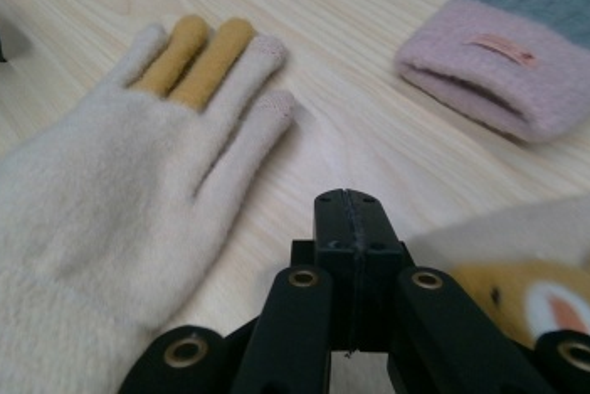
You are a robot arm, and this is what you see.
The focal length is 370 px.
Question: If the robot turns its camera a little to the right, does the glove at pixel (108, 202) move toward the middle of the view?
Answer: no

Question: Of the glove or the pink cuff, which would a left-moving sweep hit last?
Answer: the glove

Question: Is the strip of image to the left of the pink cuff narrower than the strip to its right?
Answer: no

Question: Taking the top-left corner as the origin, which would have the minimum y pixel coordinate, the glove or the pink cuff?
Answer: the pink cuff

